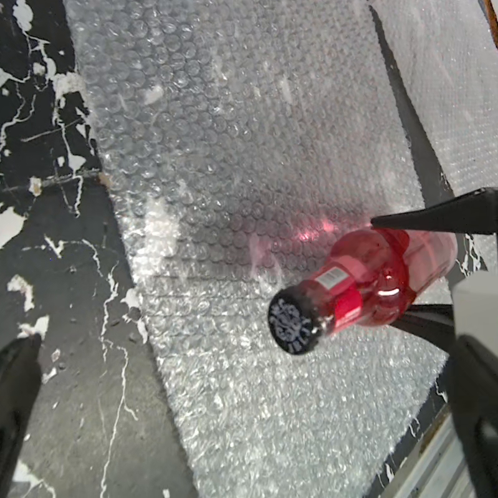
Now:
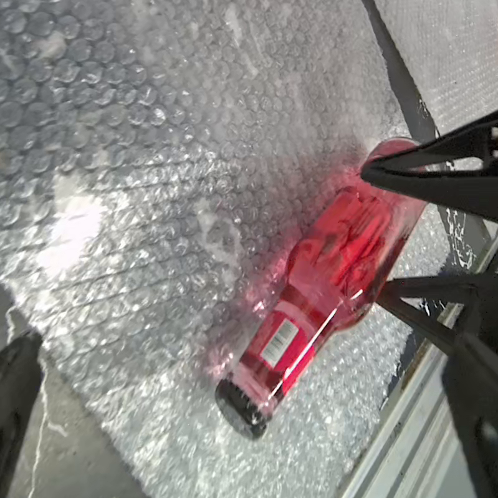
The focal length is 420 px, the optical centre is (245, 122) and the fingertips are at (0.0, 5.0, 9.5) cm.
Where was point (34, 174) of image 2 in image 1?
[133, 194]
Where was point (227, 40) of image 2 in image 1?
[280, 104]
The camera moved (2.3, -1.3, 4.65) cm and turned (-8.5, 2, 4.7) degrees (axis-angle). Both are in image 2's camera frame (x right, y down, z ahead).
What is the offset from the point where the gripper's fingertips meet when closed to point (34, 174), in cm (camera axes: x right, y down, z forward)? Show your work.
Same point in image 1: (133, 194)
Lens distortion: small
With the camera's turn undone = (133, 194) rotated by (8.5, -2, -4.7) degrees = (123, 141)
Disparity in x = 123 − 34 = 89 px
Pixels from centre = 123 − 245 = -122 px
Depth = (focal length × move right − pixels from centre × move ahead) / disparity = (420 × 2.3 − (-122) × 4.65) / 89 = (966 − (-567.3)) / 89 = 1533.3 / 89 = 17.2 cm
Right of the camera = (x − centre x) × depth / focal length = (34 − 245) × 17.2 / 420 = -8.6 cm
Down from the camera = (y − centre y) × depth / focal length = (174 − 122) × 17.2 / 420 = 2.1 cm
Offset = (right, down, depth) − fingertips = (-8.6, 2.1, 17.2) − (0.0, 5.0, 9.5) = (-8.6, -2.9, 7.7) cm
Would closing now pinch that exact spot? no
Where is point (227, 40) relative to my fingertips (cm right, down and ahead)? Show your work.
Same point in image 1: (280, 104)
Lens distortion: small
With the camera's turn undone = (280, 104) rotated by (8.5, -2, -4.7) degrees = (262, 39)
Disparity in x = 262 − 227 = 35 px
Pixels from centre = 262 − 245 = 17 px
Depth = (focal length × move right − pixels from centre × move ahead) / disparity = (420 × 2.3 − 17 × 4.65) / 35 = (966 − 79.05) / 35 = 886.95 / 35 = 25.3 cm
Right of the camera ≈ -1.1 cm
Down from the camera ≈ -4.7 cm
Offset = (right, down, depth) − fingertips = (-1.1, -4.7, 25.3) − (0.0, 5.0, 9.5) = (-1.1, -9.7, 15.8) cm
Would closing now pinch that exact spot? no
